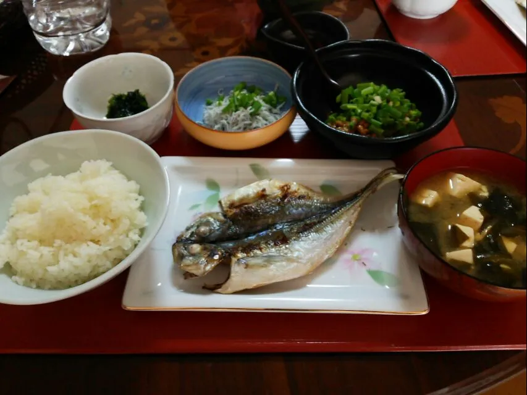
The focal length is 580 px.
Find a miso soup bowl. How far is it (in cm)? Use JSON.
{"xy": [427, 255], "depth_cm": 40.5}
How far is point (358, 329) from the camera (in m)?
0.42
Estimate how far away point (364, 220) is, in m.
0.48
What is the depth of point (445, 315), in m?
0.42
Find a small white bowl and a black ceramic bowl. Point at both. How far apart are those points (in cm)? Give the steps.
Small white bowl: pixel (123, 81), depth: about 57.0 cm
Black ceramic bowl: pixel (377, 71), depth: about 56.0 cm
Difference across the image: about 25.0 cm
Depth difference = 57.0 - 56.0 = 1.0 cm
Total distance = sqrt(difference across the image^2 + depth difference^2) = sqrt(25.0^2 + 1.0^2) = 25.0 cm
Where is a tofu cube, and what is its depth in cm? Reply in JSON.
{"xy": [461, 185], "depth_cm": 43.4}
